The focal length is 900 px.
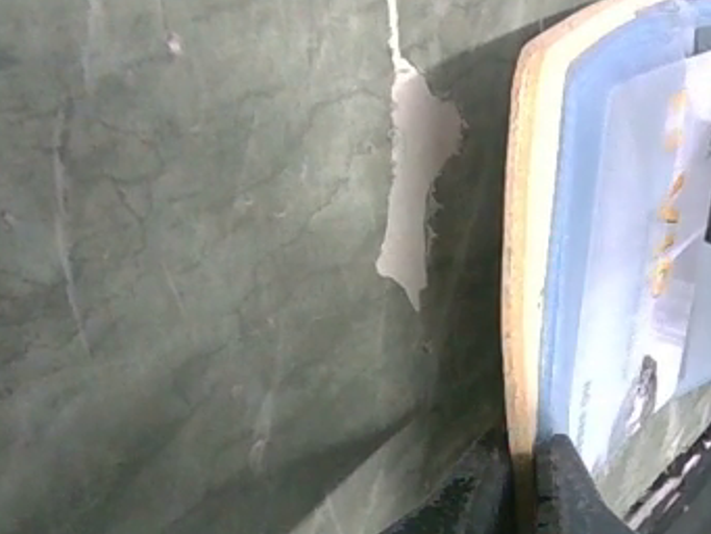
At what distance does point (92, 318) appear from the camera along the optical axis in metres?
0.11

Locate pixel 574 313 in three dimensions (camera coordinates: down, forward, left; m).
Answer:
(0.008, 0.158, -0.039)

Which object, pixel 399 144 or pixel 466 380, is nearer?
pixel 399 144

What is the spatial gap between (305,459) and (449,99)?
0.195ft

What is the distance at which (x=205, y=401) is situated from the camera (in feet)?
0.41

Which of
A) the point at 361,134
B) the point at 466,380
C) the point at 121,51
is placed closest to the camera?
the point at 121,51

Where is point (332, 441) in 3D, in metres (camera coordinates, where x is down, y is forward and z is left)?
(0.028, 0.145, 0.003)

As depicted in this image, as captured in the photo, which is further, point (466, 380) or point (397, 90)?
point (466, 380)

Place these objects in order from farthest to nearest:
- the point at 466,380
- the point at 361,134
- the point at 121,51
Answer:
the point at 466,380
the point at 361,134
the point at 121,51

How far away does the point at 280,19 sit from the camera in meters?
0.12

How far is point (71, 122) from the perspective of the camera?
0.336ft

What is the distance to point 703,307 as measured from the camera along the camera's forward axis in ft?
0.68

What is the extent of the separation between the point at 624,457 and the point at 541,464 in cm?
11.3

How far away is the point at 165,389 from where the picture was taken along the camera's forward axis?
0.12m

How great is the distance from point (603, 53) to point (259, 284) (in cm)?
6.9

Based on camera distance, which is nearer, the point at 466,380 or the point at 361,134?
the point at 361,134

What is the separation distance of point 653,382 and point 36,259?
14.3 centimetres

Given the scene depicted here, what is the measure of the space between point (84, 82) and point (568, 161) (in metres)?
0.08

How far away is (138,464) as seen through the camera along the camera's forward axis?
0.394 feet

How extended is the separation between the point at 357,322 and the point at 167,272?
0.114ft

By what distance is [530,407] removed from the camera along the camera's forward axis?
142 millimetres

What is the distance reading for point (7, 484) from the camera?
0.11 meters

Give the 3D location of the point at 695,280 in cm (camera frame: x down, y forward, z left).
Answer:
(0.3, 19.7, -7.8)
